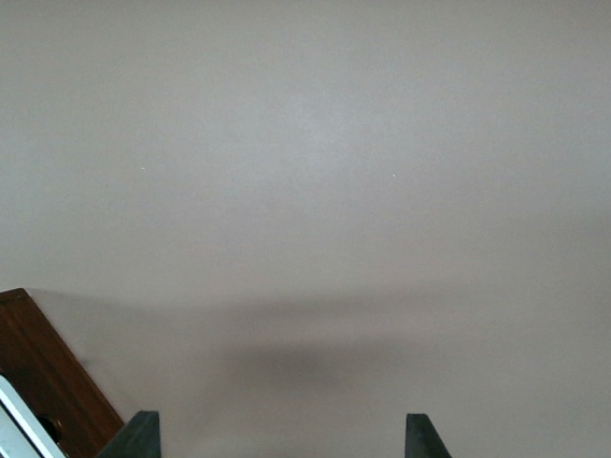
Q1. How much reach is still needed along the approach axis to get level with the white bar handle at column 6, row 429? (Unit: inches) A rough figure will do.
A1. 10

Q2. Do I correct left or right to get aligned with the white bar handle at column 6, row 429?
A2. left

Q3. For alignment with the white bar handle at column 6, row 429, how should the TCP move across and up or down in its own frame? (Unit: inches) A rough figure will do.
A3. left by 12 / down by 6

